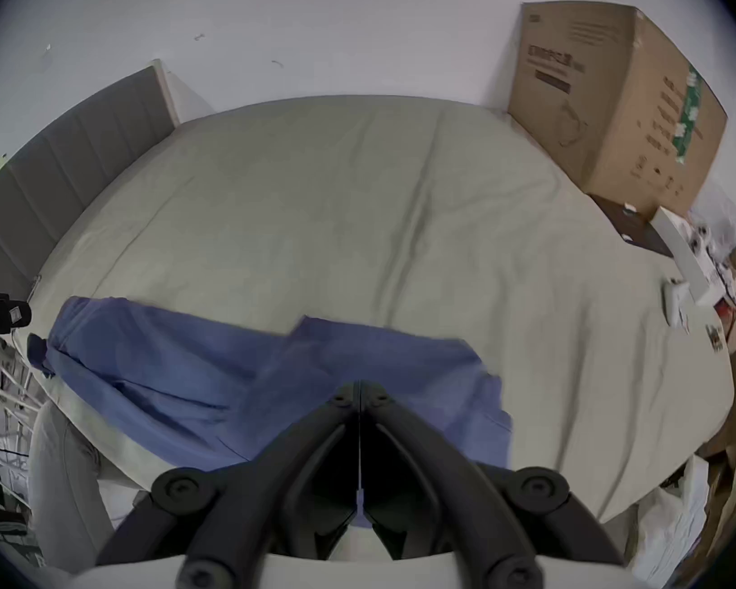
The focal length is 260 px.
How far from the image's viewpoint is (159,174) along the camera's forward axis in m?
0.485

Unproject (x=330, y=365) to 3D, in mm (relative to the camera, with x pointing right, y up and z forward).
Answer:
(-34, -64, 224)

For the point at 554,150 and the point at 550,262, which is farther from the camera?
the point at 554,150

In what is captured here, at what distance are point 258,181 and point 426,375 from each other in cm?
42.2

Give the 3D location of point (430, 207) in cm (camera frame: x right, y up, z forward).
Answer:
(9.4, 12.8, 35.9)

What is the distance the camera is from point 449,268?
29.5cm

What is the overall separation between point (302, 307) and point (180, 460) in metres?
0.209

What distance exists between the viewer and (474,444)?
0.184 m

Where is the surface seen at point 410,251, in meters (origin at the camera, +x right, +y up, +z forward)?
(0.053, 0.052, 0.309)

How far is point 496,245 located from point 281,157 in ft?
1.448

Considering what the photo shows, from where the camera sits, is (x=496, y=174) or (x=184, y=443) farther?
(x=496, y=174)

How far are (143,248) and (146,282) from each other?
0.310 ft

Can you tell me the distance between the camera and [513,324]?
252 mm

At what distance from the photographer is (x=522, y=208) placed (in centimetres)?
36.9

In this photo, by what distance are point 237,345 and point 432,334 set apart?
0.646ft

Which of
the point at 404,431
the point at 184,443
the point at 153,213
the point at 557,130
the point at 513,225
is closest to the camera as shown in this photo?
the point at 404,431

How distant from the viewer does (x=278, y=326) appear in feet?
0.830

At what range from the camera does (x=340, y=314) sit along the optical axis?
261mm

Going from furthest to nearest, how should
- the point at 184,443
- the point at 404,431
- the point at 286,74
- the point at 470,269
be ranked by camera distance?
1. the point at 286,74
2. the point at 470,269
3. the point at 184,443
4. the point at 404,431

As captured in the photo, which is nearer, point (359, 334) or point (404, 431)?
point (404, 431)

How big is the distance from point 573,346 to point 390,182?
0.359 metres

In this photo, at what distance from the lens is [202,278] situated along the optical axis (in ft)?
0.940

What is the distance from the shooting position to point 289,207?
1.186ft
